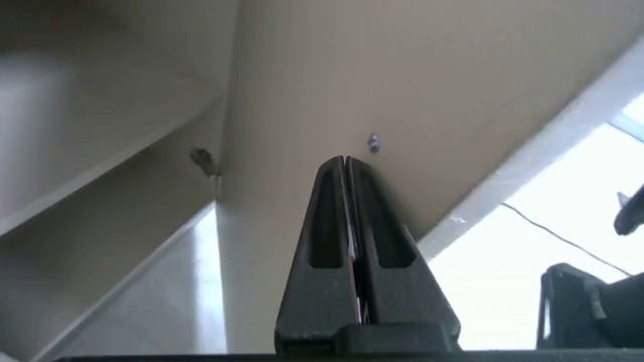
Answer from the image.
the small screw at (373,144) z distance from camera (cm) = 14.0
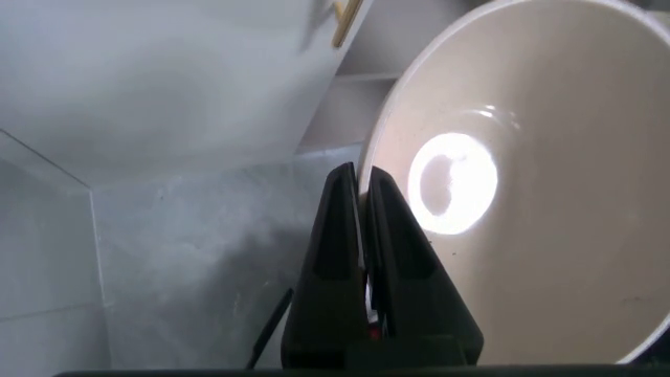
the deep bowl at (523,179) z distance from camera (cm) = 17.7
